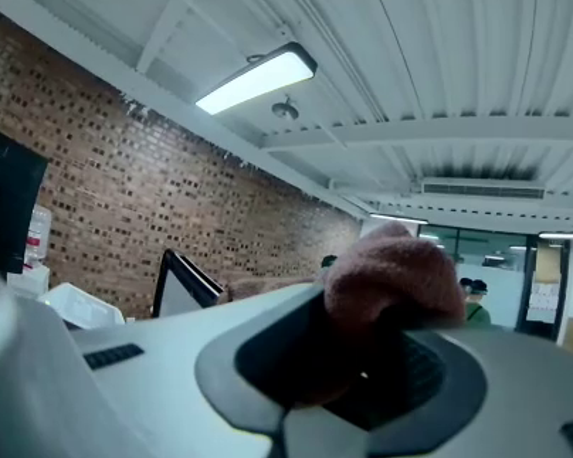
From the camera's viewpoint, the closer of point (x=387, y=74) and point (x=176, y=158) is point (x=387, y=74).
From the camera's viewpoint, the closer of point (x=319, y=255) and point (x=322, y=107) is point (x=322, y=107).
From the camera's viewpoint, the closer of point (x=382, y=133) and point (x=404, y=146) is point (x=382, y=133).
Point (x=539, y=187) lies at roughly 1.2 metres from the camera.
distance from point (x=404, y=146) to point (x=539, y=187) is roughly 1.5 metres
